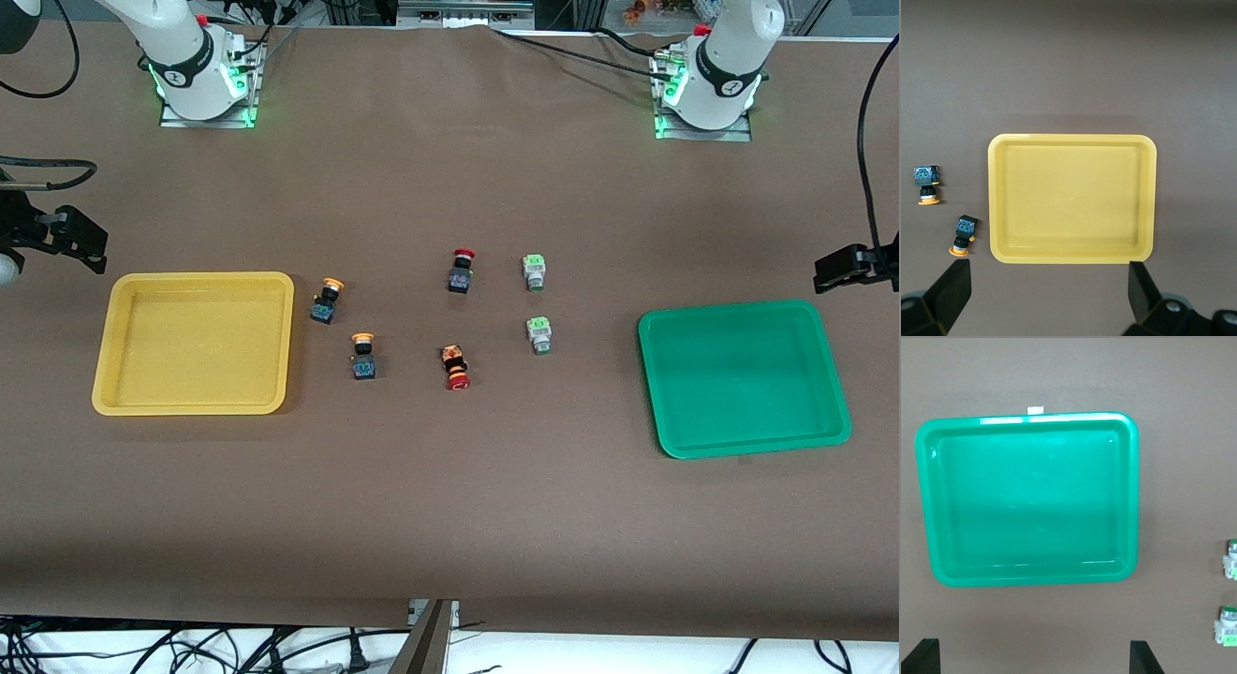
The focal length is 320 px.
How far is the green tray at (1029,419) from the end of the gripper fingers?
37.5 cm, roughly.
